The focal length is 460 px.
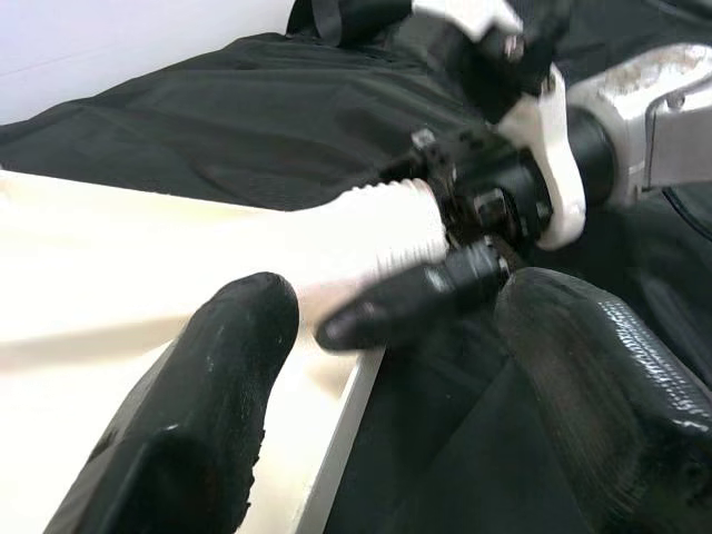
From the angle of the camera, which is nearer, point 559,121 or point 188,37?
point 559,121

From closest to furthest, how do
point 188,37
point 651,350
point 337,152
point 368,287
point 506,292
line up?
point 651,350, point 506,292, point 368,287, point 337,152, point 188,37

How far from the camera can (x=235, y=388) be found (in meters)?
0.066

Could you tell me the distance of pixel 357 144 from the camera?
35.1 centimetres

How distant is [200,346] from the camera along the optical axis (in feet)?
0.223

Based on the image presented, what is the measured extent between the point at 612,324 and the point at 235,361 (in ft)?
0.187

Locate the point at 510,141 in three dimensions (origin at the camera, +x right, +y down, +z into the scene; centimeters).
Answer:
(5.9, -5.0, 18.1)

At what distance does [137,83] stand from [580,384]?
0.521m

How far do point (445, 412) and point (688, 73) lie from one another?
166 mm

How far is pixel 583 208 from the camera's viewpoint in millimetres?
177

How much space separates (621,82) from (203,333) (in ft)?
0.636

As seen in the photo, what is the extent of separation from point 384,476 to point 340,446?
1.09 inches

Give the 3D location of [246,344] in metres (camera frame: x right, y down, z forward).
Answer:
(-0.018, 0.013, 0.073)

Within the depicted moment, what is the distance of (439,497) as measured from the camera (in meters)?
0.165

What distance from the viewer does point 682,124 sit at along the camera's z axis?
0.177 metres

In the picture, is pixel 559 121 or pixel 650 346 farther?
pixel 559 121

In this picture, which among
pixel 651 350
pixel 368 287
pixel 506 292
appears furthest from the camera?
pixel 368 287

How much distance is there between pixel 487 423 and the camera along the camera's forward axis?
18.3cm

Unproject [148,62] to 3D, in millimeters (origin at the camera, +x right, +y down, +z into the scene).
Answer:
(-224, -214, 476)

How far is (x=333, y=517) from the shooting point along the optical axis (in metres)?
0.161

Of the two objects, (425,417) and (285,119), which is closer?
(425,417)

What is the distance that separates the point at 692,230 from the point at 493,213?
0.164 meters

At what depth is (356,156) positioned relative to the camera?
33.6 centimetres
